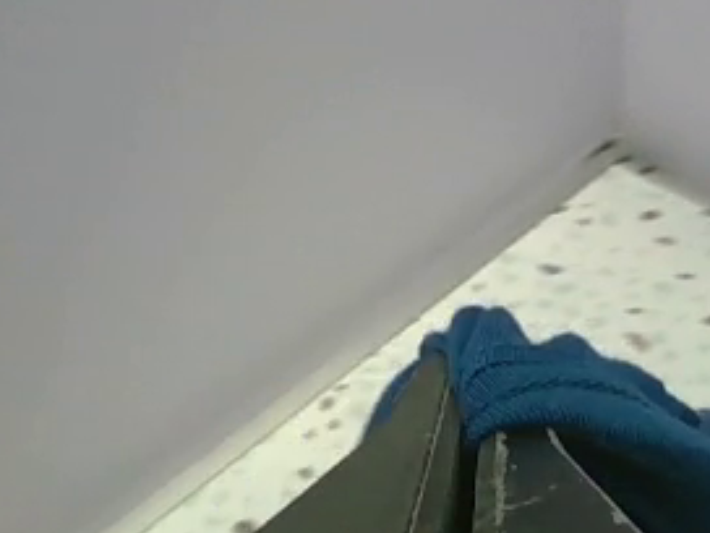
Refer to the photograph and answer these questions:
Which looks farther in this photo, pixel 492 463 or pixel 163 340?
pixel 163 340

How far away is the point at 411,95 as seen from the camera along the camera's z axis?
2.695ft

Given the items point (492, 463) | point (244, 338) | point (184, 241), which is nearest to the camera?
point (492, 463)

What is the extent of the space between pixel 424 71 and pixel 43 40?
0.32 meters

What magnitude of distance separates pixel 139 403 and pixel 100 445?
38 millimetres

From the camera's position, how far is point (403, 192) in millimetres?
867

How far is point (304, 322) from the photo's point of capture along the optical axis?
2.812 ft

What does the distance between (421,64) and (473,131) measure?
109 mm

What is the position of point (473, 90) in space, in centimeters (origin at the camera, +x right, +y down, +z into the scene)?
(10.2, -15.2, 87.1)

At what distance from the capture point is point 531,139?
38.05 inches

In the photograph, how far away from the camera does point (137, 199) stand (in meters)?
0.69

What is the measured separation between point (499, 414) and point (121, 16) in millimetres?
552

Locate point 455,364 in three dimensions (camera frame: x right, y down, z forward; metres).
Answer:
(0.013, 0.013, 0.135)

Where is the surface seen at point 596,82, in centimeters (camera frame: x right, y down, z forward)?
(24.4, -18.7, 100.3)

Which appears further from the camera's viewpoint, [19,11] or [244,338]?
[244,338]

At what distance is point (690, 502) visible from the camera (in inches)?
4.99

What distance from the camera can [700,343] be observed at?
84.1 centimetres

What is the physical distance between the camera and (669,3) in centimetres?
93.5

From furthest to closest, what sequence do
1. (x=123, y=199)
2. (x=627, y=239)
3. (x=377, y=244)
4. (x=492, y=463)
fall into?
(x=627, y=239)
(x=377, y=244)
(x=123, y=199)
(x=492, y=463)

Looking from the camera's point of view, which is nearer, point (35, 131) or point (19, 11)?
point (19, 11)

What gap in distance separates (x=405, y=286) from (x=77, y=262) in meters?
0.32

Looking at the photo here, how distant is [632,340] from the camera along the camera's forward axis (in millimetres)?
852

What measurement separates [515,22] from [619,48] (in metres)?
0.18
